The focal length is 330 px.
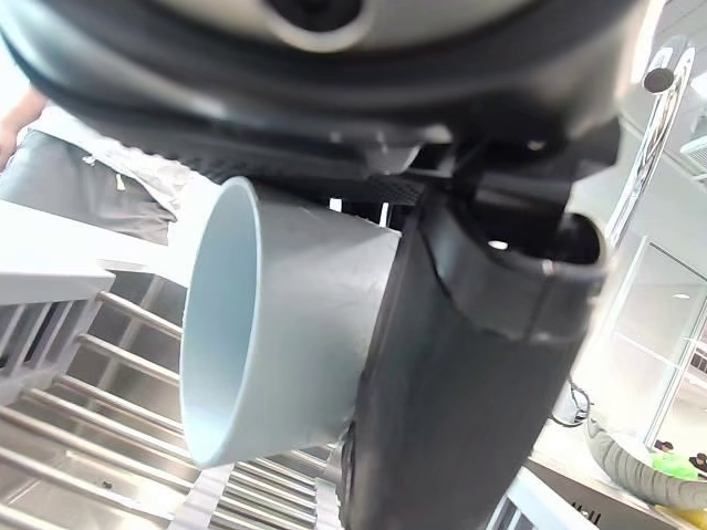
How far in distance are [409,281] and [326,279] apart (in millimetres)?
28

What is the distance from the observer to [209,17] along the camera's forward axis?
0.136ft

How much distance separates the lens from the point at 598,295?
54 mm

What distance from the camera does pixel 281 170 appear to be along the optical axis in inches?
2.78

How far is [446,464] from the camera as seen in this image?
6.3 cm

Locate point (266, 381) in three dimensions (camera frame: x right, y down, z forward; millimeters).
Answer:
(-20, 26, 76)

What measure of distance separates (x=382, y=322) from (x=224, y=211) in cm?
7.1

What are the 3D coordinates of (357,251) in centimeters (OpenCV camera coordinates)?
(0.1, -0.4, 9.0)

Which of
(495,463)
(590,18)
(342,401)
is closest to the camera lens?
(590,18)

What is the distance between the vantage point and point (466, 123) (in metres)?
0.049

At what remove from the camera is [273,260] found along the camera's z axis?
0.250ft

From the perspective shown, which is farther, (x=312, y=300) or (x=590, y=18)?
(x=312, y=300)

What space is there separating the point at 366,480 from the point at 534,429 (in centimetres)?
3.8

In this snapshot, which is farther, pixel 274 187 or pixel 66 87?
pixel 274 187

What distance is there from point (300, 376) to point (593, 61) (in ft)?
0.253

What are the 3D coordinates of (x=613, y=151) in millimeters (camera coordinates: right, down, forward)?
(41, -18, 52)

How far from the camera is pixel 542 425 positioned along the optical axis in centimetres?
6.1

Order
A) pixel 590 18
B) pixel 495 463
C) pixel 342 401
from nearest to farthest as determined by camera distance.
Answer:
1. pixel 590 18
2. pixel 495 463
3. pixel 342 401

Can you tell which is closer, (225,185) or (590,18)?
(590,18)

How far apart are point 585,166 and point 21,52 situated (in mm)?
84

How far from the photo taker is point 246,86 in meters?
0.046

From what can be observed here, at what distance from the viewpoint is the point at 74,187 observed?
102.1cm
